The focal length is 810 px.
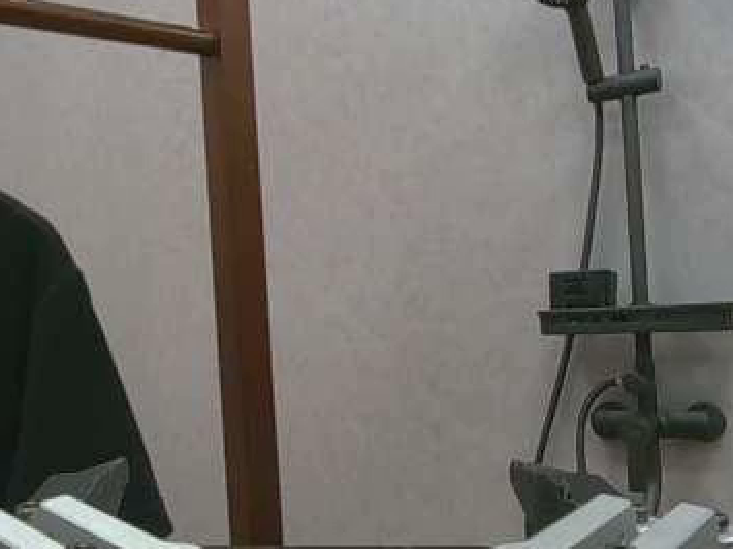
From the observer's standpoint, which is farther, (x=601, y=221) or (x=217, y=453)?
(x=217, y=453)

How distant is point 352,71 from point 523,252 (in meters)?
0.516

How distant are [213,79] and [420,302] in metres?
0.875

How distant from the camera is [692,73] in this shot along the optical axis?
1.313m

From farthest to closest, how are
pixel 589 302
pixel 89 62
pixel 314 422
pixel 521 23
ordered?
1. pixel 89 62
2. pixel 314 422
3. pixel 521 23
4. pixel 589 302

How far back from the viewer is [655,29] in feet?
4.407

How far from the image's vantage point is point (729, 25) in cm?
128.8

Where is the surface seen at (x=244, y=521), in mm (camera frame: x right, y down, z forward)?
(-108, 219, 707)

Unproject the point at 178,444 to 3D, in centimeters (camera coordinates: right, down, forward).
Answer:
(-44.6, 40.5, 188.2)

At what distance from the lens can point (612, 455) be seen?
135.6 centimetres

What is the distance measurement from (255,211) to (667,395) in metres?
0.859

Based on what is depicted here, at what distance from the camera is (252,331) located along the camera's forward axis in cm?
73.2

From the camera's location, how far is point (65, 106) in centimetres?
211.7

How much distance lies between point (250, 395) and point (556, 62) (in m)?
0.942

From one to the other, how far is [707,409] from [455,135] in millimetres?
631

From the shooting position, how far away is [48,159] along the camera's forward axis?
7.046 ft

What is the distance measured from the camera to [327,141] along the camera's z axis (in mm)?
1669

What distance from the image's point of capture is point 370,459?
63.10 inches

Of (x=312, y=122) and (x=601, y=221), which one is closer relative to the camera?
(x=601, y=221)

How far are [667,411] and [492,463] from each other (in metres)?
0.321

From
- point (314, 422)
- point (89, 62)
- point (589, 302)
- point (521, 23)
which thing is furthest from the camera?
point (89, 62)

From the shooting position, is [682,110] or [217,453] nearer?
[682,110]

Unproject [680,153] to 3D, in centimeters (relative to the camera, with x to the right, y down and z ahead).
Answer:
(48.8, -18.9, 132.2)
